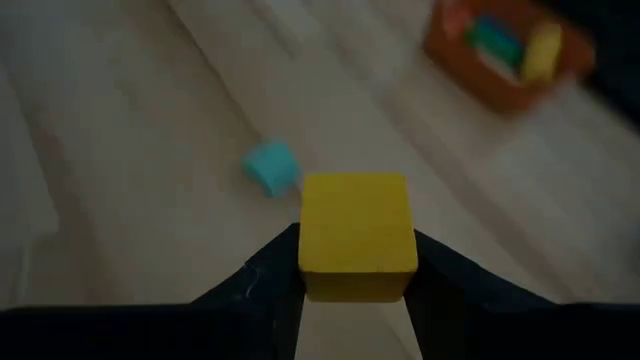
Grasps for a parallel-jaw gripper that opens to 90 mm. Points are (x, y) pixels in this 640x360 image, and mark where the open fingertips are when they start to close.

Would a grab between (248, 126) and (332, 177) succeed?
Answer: No

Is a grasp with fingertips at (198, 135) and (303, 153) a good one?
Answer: No

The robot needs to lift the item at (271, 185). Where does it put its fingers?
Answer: [[248, 150], [296, 193]]

